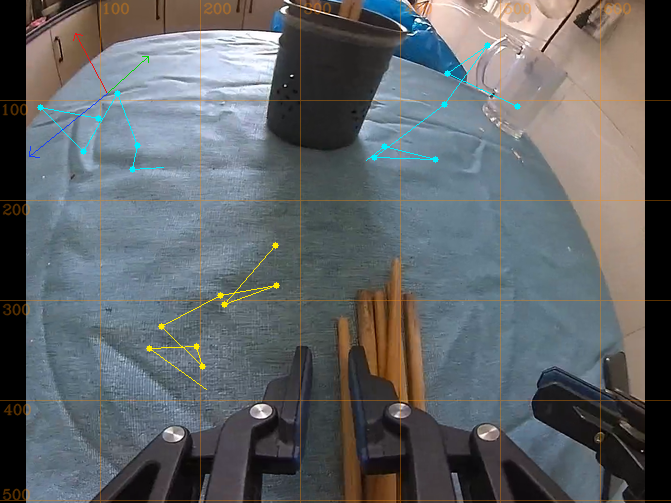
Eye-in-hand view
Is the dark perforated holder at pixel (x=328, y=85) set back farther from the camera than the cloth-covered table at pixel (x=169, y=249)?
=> yes
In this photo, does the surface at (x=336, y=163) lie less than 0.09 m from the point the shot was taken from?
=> no
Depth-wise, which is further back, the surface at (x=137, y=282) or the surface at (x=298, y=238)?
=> the surface at (x=298, y=238)
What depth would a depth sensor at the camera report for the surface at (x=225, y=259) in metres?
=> about 0.139 m
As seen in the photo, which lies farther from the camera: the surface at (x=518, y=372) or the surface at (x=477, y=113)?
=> the surface at (x=477, y=113)
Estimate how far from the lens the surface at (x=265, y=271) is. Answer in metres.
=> about 0.142 m
